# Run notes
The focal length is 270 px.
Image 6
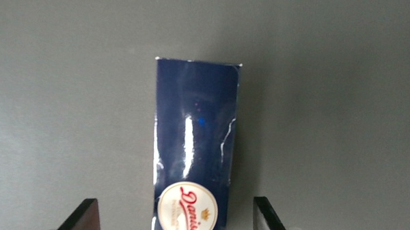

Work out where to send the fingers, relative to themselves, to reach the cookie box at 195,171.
right 1.3 cm; up 2.1 cm; back 1.0 cm

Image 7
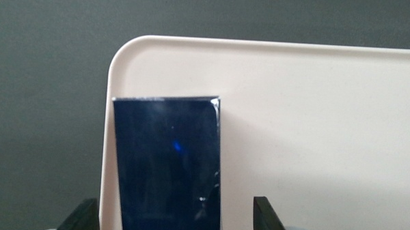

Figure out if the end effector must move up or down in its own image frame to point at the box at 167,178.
up

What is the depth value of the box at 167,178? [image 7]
15.1 cm

